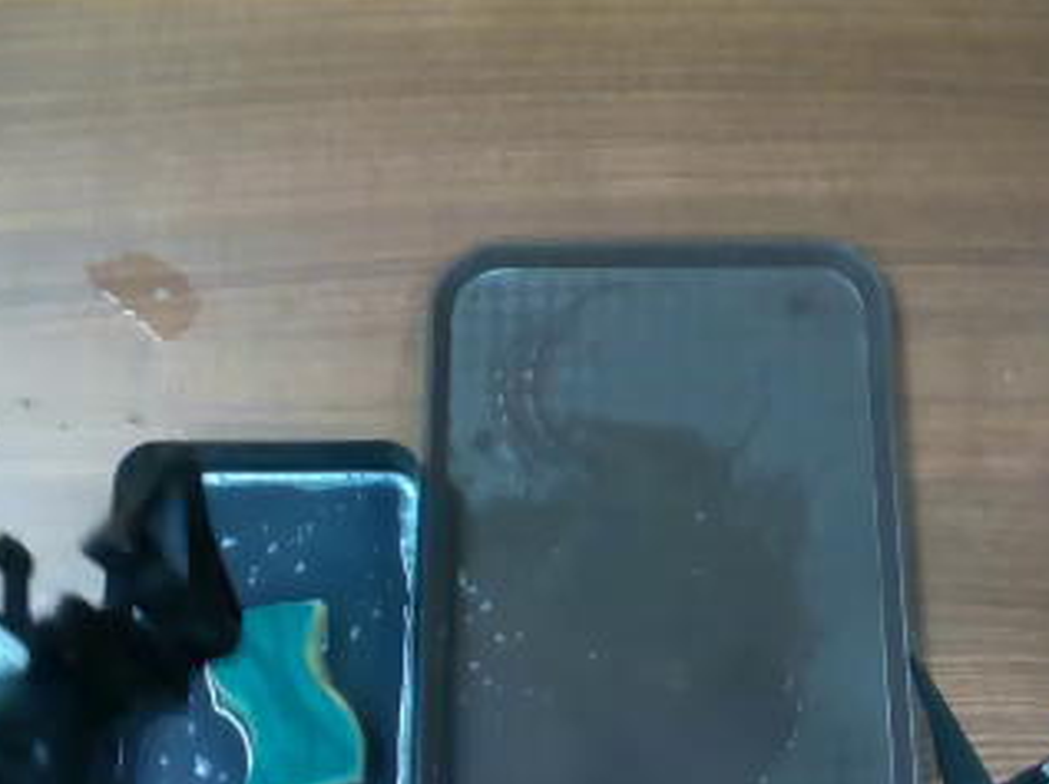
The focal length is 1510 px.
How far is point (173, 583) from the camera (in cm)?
55.9
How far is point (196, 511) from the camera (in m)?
0.61
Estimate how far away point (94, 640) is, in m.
0.55
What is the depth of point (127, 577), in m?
0.56
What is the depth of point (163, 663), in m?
0.57
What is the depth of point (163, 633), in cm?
57.6
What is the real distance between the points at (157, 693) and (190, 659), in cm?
2.2
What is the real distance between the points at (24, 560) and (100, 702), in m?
0.12
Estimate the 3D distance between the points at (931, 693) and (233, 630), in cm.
32.8
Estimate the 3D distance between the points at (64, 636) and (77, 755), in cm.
4.4
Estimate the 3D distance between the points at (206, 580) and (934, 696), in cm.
33.8
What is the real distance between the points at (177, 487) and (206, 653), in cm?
7.0
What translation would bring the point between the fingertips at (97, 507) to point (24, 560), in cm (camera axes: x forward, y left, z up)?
2.0, 3.9, -2.2
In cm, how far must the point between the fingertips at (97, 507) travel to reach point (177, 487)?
5.6
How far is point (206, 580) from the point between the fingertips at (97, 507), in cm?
8.0
